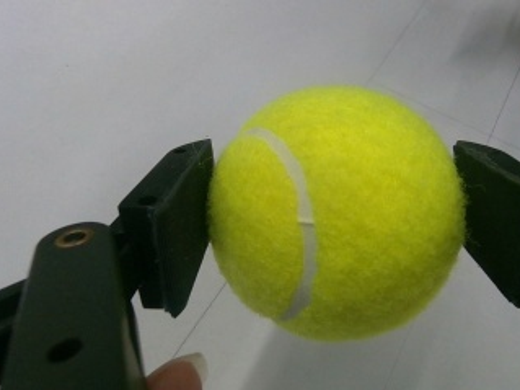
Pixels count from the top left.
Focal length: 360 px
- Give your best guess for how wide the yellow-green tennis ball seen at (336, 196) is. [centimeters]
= 6.8
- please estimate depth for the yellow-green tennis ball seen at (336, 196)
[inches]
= 3.2
